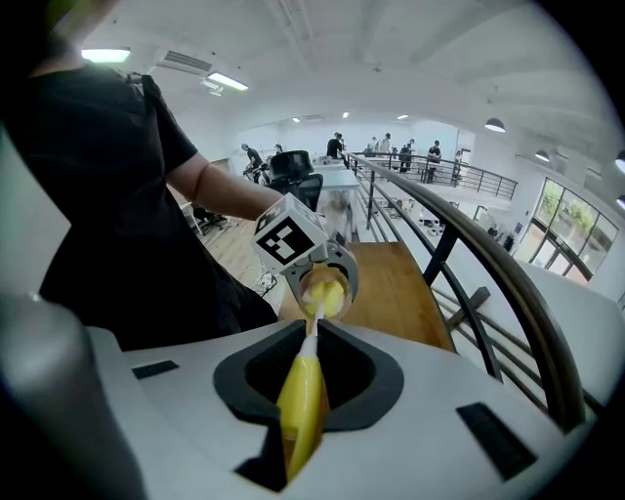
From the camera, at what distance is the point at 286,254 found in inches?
7.10

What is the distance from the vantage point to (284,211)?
15.4cm

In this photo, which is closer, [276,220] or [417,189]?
[276,220]

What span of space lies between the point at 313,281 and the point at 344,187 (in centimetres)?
186.6

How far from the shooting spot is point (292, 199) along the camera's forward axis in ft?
0.588

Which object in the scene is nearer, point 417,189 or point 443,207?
point 443,207

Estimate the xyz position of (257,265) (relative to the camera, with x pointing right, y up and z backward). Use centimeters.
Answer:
(-75.3, -24.7, -202.7)

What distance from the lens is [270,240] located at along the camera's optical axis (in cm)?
16.8

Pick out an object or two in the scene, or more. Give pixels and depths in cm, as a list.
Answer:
- cup [324, 287]: 22.0 cm

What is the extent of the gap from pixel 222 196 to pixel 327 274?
10.91 inches

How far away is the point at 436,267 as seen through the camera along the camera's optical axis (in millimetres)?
552

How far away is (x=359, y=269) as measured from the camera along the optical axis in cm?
65.4

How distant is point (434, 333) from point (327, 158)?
4.487m

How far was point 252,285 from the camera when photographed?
1.737 m

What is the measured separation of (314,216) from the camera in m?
0.202

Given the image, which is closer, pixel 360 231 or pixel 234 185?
pixel 234 185

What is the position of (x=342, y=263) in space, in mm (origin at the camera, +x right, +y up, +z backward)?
(50, -24, -225)

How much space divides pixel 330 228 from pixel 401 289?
0.499 m
